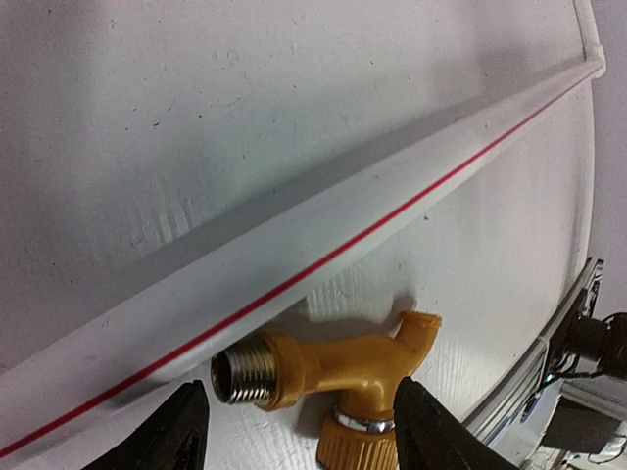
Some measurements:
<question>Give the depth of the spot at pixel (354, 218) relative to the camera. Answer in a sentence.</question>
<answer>The z-distance from the camera to the spot at pixel (354, 218) is 13.0 cm.</answer>
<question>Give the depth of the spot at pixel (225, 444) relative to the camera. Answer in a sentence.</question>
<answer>The z-distance from the camera to the spot at pixel (225, 444) is 11.8 cm.</answer>
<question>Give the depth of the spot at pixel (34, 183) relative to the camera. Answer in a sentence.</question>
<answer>The z-distance from the camera to the spot at pixel (34, 183) is 7.1 cm.</answer>
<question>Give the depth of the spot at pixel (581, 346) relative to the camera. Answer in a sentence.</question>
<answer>The z-distance from the camera to the spot at pixel (581, 346) is 34.3 cm.</answer>
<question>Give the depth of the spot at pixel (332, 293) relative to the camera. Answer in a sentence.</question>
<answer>The z-distance from the camera to the spot at pixel (332, 293) is 13.2 cm.</answer>
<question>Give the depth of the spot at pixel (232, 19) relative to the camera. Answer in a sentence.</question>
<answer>The z-distance from the camera to the spot at pixel (232, 19) is 9.2 cm.</answer>
